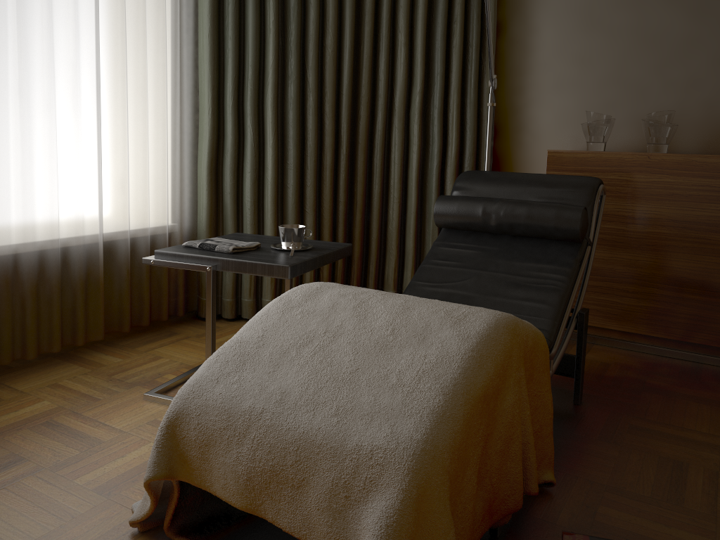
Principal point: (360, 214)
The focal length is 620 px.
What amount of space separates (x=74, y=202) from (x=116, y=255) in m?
0.33

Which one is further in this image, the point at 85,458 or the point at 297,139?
the point at 297,139

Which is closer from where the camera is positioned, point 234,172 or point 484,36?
point 234,172

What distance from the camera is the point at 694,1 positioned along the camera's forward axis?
297 centimetres

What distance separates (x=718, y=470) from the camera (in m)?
1.78

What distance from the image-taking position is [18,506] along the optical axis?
1498 mm

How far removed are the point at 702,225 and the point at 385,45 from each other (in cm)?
168

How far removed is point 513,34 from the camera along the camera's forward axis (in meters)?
3.42

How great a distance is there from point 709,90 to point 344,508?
2760mm

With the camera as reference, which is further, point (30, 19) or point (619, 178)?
point (619, 178)

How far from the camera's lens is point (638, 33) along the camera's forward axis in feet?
10.2

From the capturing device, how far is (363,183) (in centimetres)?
322

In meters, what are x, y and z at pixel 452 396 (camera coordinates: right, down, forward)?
(0.18, 0.35, 1.19)

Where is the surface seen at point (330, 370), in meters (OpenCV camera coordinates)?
(-0.06, 0.33, 1.30)

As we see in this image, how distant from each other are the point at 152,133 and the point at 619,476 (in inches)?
89.3

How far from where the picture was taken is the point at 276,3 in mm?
2933

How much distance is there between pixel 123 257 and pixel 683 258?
242 centimetres

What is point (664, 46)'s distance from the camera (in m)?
3.05

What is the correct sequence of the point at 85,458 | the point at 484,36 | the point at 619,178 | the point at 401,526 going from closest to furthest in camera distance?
the point at 401,526, the point at 85,458, the point at 619,178, the point at 484,36

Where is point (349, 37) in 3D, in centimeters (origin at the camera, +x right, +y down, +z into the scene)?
(-5, -87, 307)

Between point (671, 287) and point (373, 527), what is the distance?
216 centimetres

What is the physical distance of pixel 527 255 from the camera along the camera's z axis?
7.40 ft

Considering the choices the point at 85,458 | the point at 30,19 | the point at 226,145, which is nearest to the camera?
the point at 85,458
